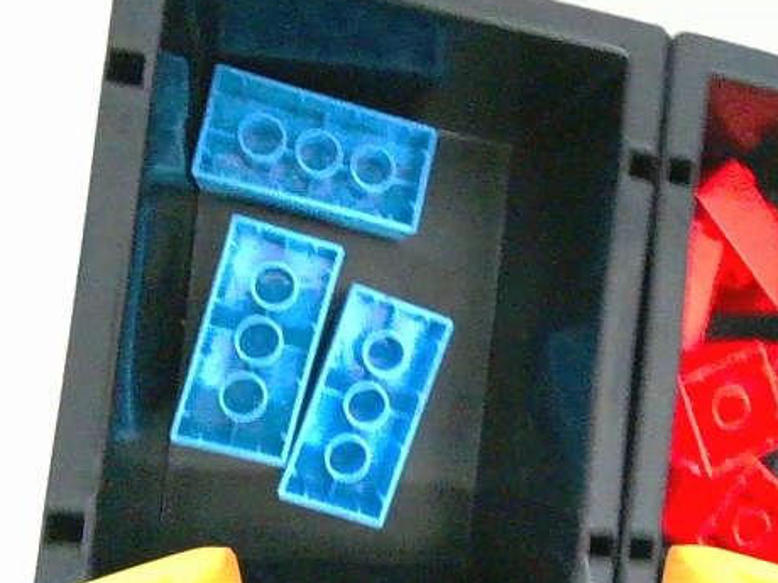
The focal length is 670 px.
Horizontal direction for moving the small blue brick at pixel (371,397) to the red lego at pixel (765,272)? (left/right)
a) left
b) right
b)

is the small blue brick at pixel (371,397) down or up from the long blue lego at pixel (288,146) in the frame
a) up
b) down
b)

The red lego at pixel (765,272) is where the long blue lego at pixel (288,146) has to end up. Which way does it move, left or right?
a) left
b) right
b)

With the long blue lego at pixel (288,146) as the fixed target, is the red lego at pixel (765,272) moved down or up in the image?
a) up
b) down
a)

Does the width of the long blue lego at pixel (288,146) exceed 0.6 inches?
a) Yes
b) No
a)

